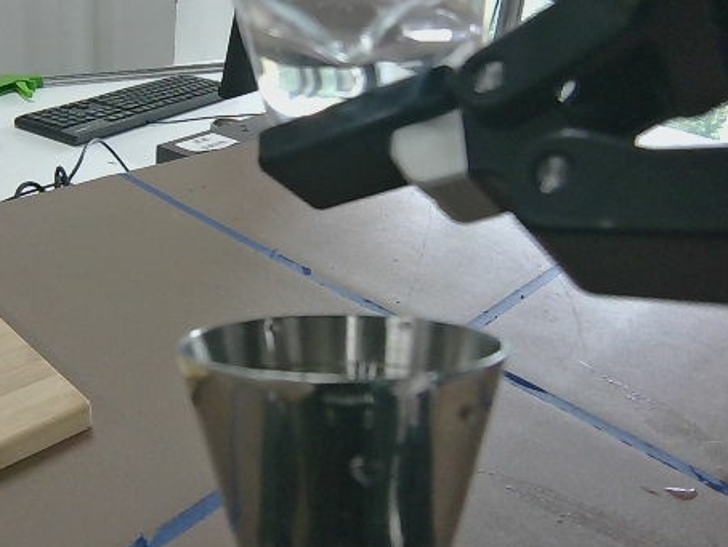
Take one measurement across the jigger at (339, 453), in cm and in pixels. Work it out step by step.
Physical span ≈ 4.3 cm
Edge pixels: (210, 453), (477, 453)
Apparent span = 477 - 210 = 267 px
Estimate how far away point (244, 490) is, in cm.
11.8
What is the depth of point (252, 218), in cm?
70.3
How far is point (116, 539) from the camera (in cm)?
35.4
